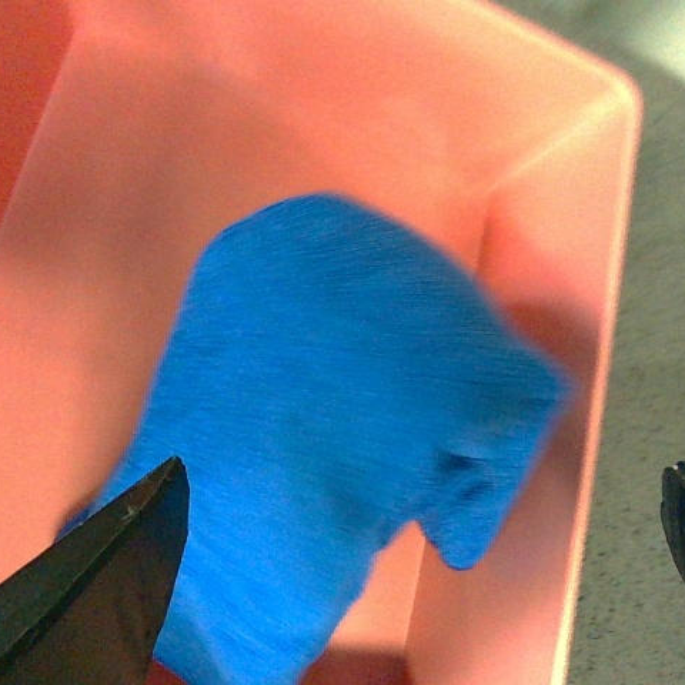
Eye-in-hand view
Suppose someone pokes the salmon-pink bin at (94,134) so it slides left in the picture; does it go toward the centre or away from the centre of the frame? away from the centre
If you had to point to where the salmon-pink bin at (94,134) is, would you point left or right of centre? left
